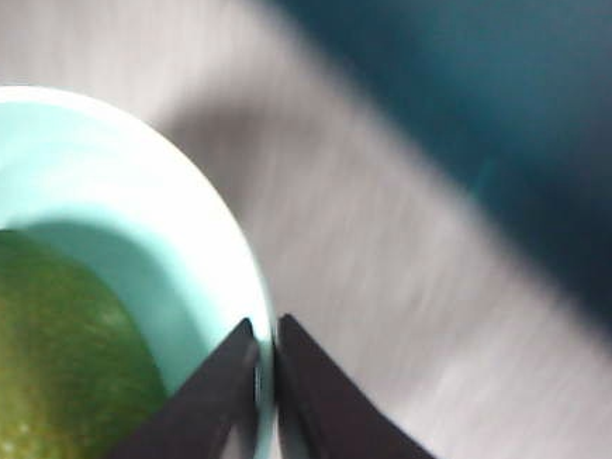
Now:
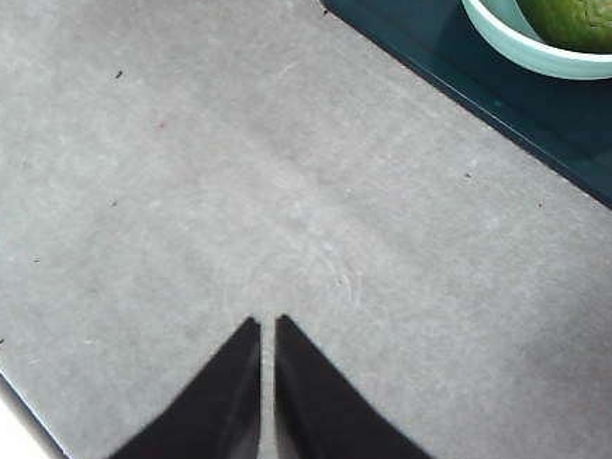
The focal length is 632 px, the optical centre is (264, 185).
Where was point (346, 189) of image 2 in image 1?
hidden
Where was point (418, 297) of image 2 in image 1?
out of view
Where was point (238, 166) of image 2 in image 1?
hidden
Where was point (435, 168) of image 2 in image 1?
[377, 269]
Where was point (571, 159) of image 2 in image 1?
[589, 278]
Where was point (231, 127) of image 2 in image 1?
hidden
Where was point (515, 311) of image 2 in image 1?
out of view
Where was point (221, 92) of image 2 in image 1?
hidden
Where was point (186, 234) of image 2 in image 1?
hidden
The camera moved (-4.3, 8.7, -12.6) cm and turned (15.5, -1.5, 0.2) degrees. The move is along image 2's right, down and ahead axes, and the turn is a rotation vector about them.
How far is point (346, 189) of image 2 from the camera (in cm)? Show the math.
Match in image 1: hidden, so can't triangulate
Depth by eye ≈ 31.5 cm
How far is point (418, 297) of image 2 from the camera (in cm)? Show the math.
Match in image 1: out of view, so can't triangulate
Depth by eye ≈ 29.2 cm
